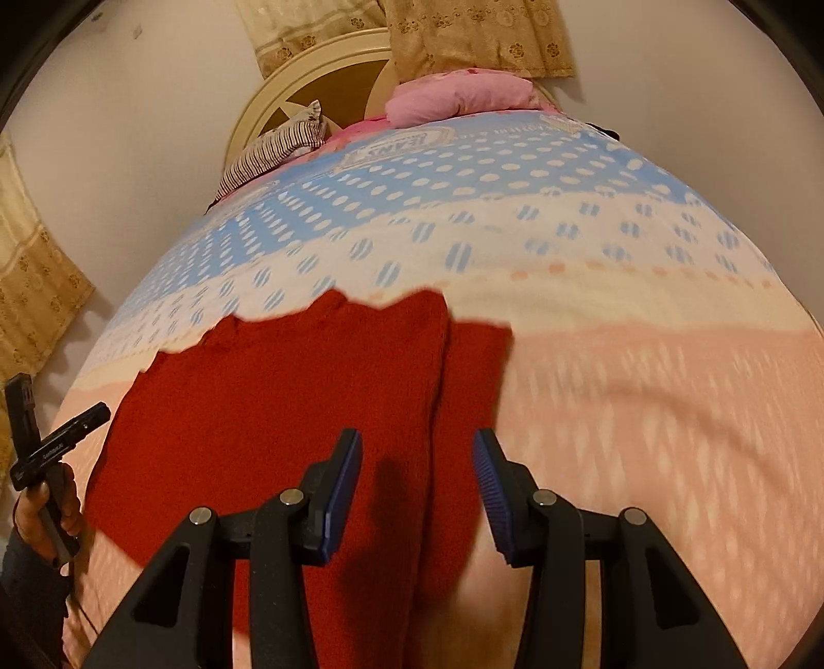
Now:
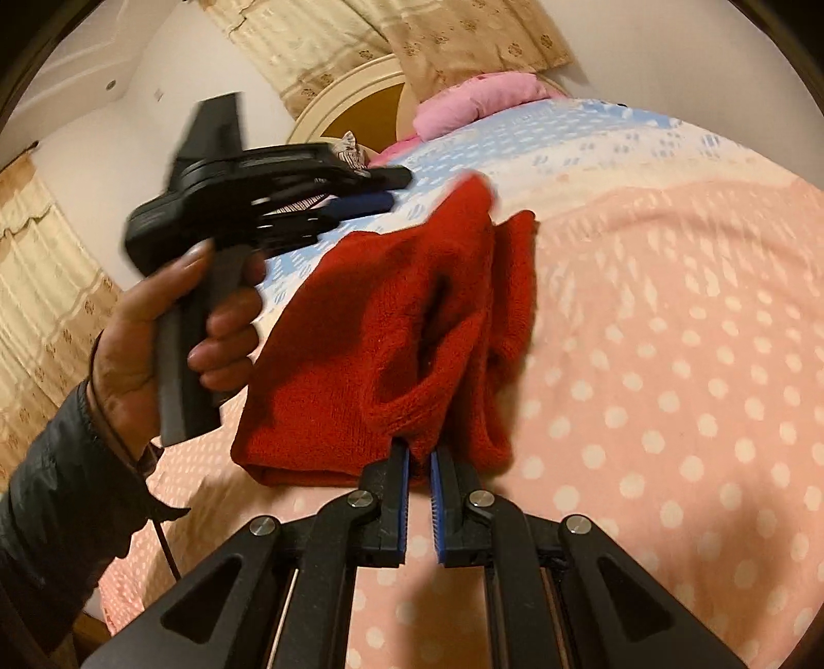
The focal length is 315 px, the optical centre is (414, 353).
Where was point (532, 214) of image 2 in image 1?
[511, 333]
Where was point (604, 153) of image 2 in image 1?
[610, 229]
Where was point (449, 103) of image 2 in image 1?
[430, 93]
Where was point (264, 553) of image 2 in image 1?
on the gripper
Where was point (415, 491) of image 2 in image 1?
out of view
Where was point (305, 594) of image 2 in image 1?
on the gripper
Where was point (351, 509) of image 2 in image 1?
on the gripper
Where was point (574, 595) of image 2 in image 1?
on the gripper
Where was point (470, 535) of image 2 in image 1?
on the gripper
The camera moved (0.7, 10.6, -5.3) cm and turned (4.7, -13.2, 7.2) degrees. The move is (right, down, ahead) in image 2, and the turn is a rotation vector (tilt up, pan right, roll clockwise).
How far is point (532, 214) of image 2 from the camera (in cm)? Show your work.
Same point in image 1: (511, 333)
Lens distortion: too large to triangulate
Estimated depth ≈ 22.8 cm
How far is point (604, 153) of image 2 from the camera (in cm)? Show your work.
Same point in image 1: (610, 229)
Lens distortion: too large to triangulate
Estimated depth ≈ 26.4 cm
